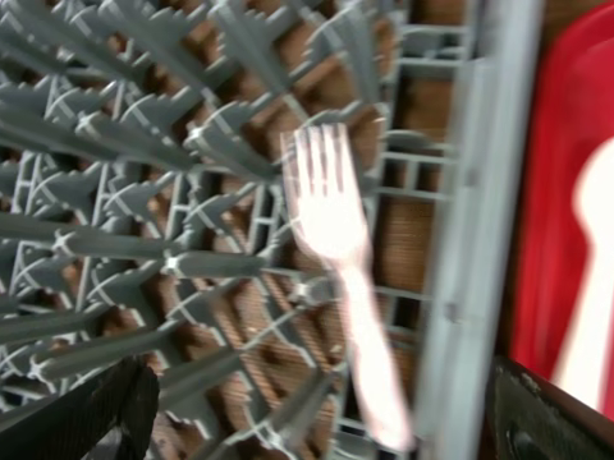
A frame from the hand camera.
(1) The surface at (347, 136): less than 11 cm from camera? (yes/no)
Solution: no
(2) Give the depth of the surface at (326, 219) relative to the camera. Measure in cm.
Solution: approx. 21.3 cm
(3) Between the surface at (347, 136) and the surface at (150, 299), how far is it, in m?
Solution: approx. 0.152 m
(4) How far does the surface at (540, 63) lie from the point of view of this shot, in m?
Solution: approx. 0.208 m
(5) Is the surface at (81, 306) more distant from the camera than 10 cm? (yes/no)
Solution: yes
